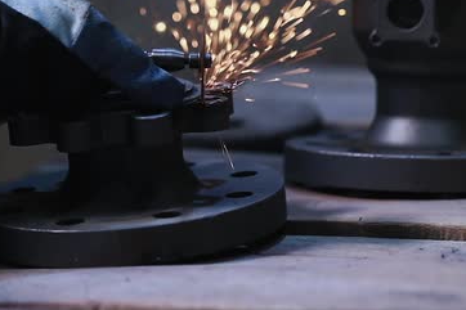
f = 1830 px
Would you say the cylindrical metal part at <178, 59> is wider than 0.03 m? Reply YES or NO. NO.
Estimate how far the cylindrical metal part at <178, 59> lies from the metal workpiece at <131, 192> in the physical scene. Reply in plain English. I'd say 0.13 m.
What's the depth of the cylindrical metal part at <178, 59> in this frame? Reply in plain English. I'd say 1.56 m.
